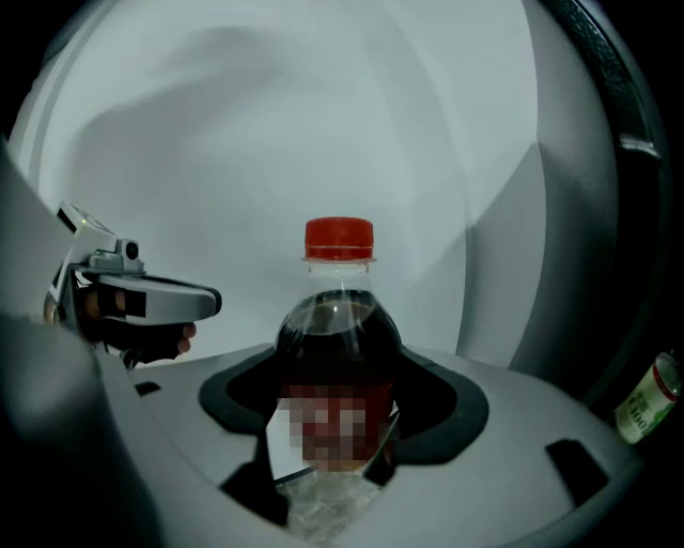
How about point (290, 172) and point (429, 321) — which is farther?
point (429, 321)

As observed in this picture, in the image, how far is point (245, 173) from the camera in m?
0.221

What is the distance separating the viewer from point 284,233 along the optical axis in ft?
0.898

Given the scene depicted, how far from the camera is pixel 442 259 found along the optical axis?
369 millimetres

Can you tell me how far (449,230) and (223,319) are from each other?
0.510 m

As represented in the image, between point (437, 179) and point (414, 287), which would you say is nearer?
point (437, 179)

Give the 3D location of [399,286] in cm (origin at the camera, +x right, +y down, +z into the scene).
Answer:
(16.8, 5.4, 44.4)

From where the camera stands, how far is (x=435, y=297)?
0.418m

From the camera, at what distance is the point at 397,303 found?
0.450 m

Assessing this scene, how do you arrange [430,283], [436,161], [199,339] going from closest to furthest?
[199,339] < [436,161] < [430,283]

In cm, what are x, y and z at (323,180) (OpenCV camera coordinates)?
(-3.4, -17.0, 29.0)

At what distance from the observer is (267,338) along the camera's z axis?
11.41 inches

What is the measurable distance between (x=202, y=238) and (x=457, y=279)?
0.537m

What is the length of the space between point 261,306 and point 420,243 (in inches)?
16.36

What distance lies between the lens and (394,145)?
1.177 ft

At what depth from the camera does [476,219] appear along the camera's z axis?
323 mm

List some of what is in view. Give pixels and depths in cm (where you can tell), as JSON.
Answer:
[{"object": "green-labelled bottle", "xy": [646, 405]}, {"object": "cola bottle", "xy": [339, 321]}, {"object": "red cap", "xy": [339, 238], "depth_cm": 7.7}]

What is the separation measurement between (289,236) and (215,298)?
18.5 centimetres
